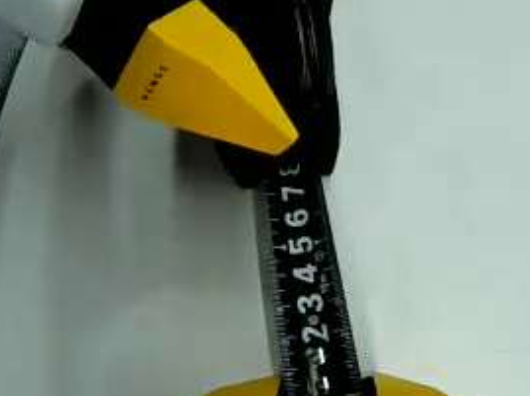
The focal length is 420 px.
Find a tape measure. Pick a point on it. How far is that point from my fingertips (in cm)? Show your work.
Where the fingertips would meet: pixel (337, 361), depth ≈ 12.5 cm
Tape measure: pixel (314, 349), depth ≈ 11.1 cm
Forward = object depth - fingertip depth = 11.1 - 12.5 = -1.4 cm
Right of the fingertips ≈ -0.7 cm
Down from the fingertips ≈ -1.1 cm
Straight-line distance = √(forward² + right² + down²) = √((-1.4)² + (-0.7)² + (-1.1)²) = 1.9 cm
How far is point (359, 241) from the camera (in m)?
0.151
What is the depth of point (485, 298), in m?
0.137
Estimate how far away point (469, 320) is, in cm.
13.4
